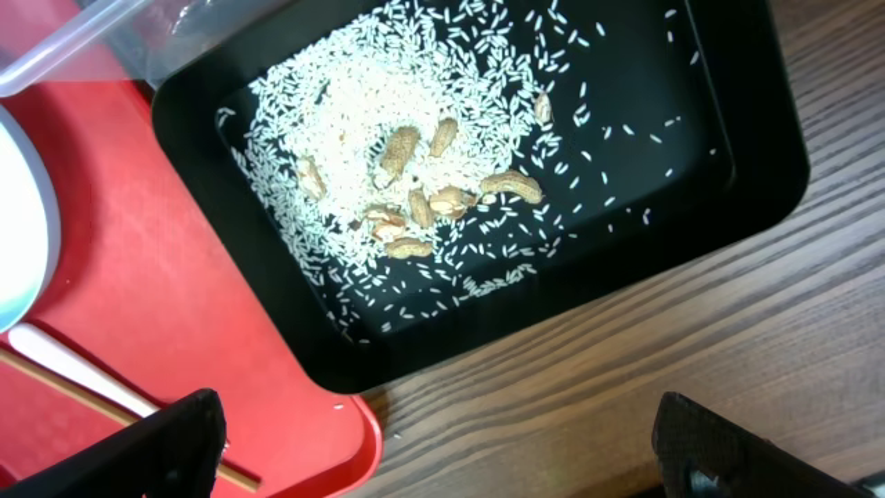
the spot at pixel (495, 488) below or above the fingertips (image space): Below.
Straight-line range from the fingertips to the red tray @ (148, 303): 0.27 meters.
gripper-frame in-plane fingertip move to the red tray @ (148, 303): Left 0.19 meters and down 0.08 meters.
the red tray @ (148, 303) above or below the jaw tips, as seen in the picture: Above.
